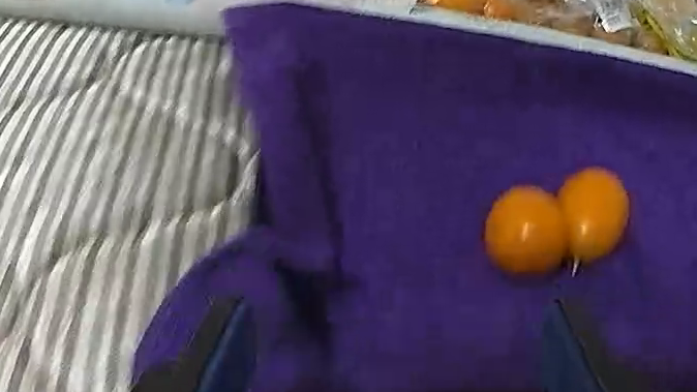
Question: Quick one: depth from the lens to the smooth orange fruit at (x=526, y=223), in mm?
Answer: 229 mm

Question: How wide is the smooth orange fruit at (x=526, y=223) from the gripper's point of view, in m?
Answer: 0.031 m

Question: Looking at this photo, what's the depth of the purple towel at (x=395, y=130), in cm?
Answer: 29.4 cm

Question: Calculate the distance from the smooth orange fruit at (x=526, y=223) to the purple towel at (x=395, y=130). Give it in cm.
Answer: 8.8 cm

